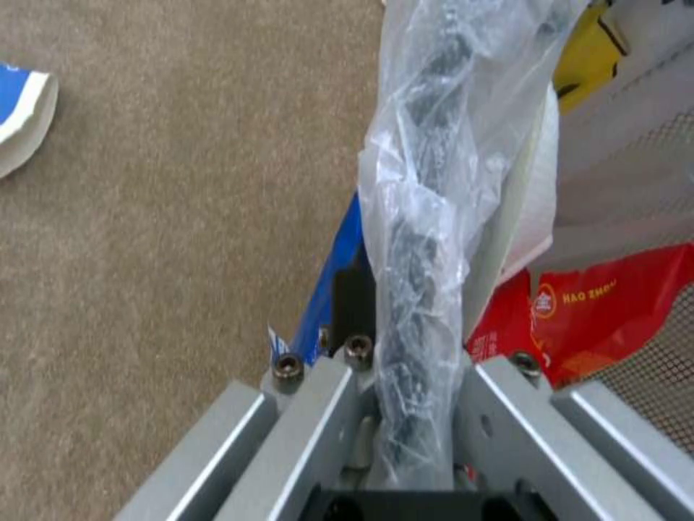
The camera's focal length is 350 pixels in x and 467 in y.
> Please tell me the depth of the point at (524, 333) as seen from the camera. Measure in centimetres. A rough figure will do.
23 centimetres.
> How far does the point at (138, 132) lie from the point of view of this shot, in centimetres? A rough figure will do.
42 centimetres.
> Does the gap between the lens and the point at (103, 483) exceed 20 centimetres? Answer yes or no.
Yes.
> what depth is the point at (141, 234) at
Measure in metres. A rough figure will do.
0.38 metres.
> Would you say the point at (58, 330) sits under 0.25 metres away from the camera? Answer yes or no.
No.
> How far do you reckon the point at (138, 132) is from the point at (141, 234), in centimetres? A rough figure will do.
10 centimetres.
